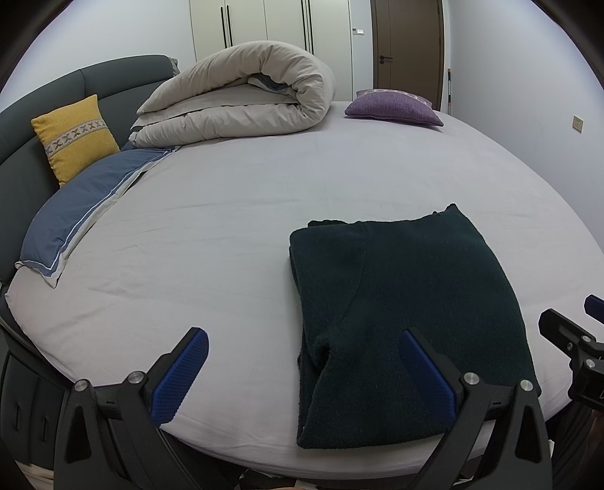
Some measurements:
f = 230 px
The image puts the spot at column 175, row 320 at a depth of 23 cm.
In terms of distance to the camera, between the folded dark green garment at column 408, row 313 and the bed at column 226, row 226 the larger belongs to the bed.
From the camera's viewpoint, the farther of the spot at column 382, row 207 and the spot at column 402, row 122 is the spot at column 402, row 122.
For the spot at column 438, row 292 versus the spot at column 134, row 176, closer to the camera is the spot at column 438, row 292.
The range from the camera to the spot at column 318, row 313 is 19 cm.
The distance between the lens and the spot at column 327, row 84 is 59 cm.
